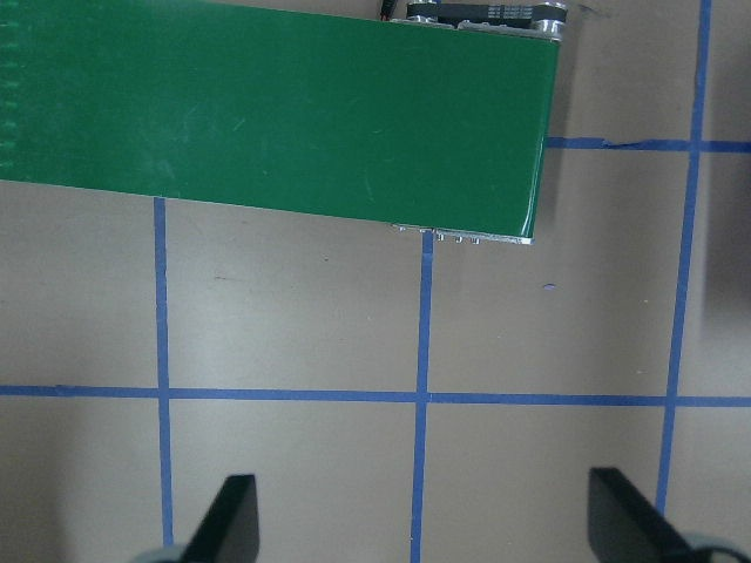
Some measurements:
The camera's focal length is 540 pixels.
Operator: left or right of the jaws: the belt seen at x=270, y=106
Robot: Left
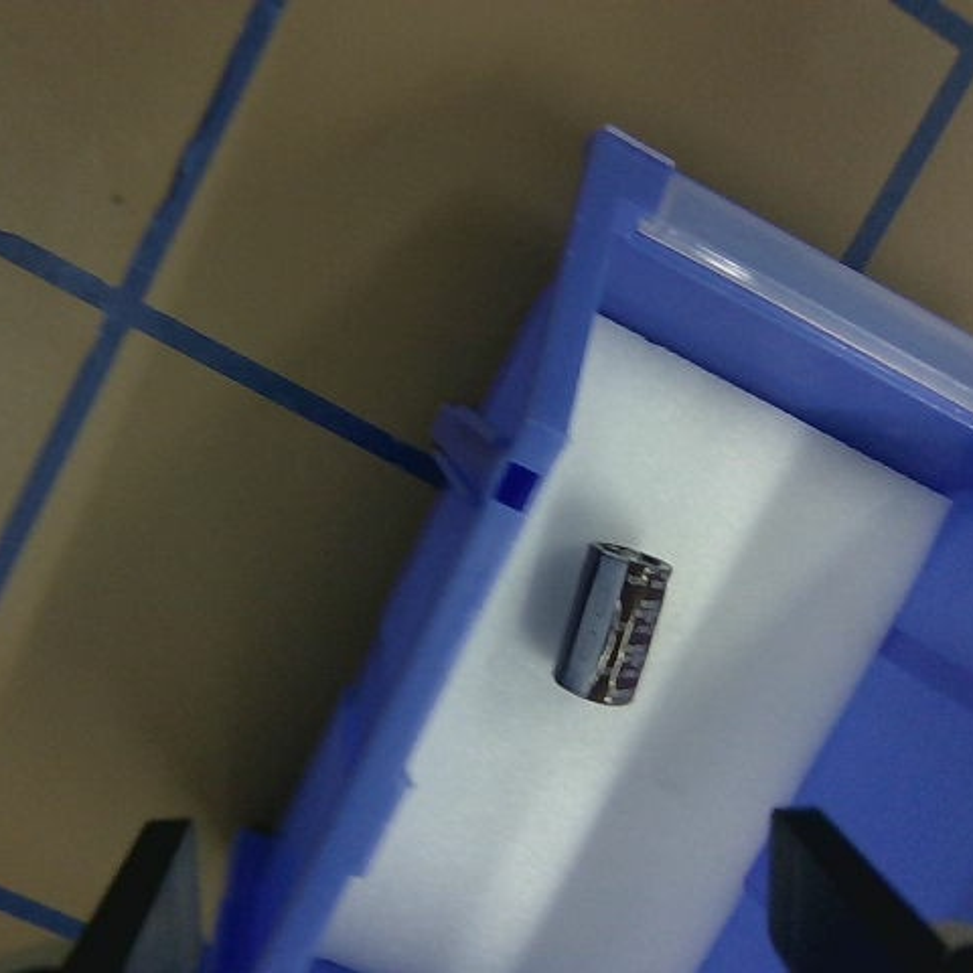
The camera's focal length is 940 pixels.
Operator: left or right of the jaws: the capacitor seen at x=615, y=623
Robot: Right
